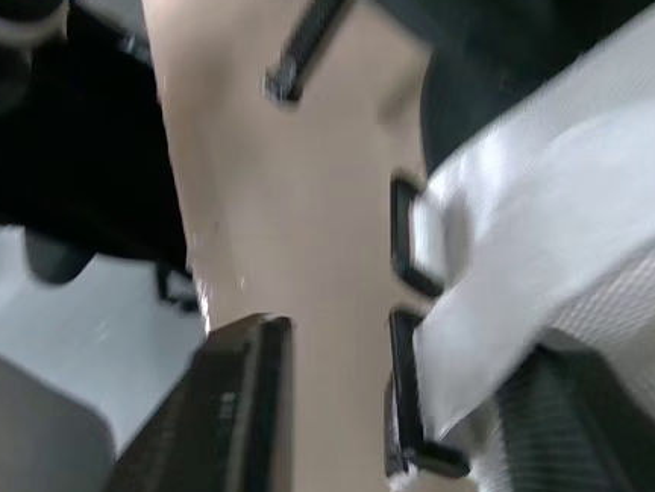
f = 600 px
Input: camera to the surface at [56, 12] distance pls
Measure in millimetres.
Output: 272 mm
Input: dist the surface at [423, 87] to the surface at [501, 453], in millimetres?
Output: 133 mm
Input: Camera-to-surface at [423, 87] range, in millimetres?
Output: 192 mm
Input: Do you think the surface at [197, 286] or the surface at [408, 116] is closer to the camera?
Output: the surface at [408, 116]
